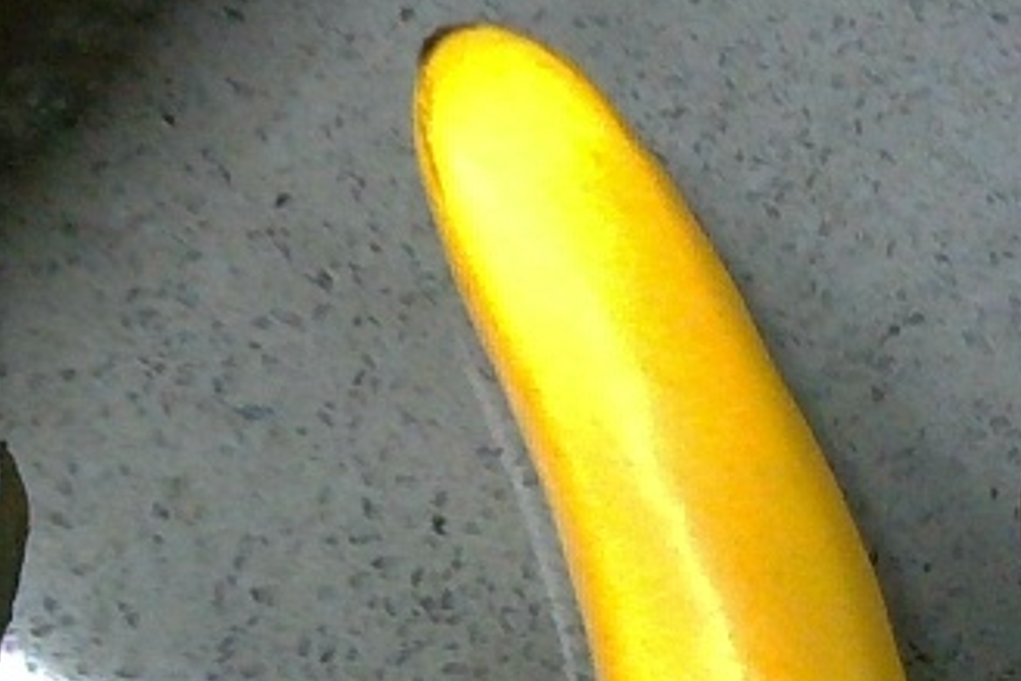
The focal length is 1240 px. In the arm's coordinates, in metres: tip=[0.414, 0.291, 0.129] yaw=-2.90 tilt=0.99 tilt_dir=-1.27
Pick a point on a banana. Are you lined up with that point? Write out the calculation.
Banana: pixel (667, 461)
Where the gripper would land, going straight down: (481, 627)
Error right in the picture ≈ 0.024 m
Error up in the picture ≈ 0.014 m
Picture right, in the arm's axes = (cos(yaw), sin(yaw)) = (cos(-2.90), sin(-2.90)) = (-0.971, -0.239)
Picture up, in the arm's axes = (-sin(yaw), cos(yaw)) = (0.239, -0.971)
Move = error right * picture right + error up * picture up = 0.024 * (-0.971, -0.239) + 0.014 * (0.239, -0.971) = (-0.020, -0.019) m
New position = tip + move = (0.414, 0.291) + (-0.020, -0.019) = (0.394, 0.272) m
Length of the move = sqrt((-0.020)^2 + (-0.019)^2) = 0.028 m
Lined up (within 0.02 m)? 0.028 >= 0.02, so no
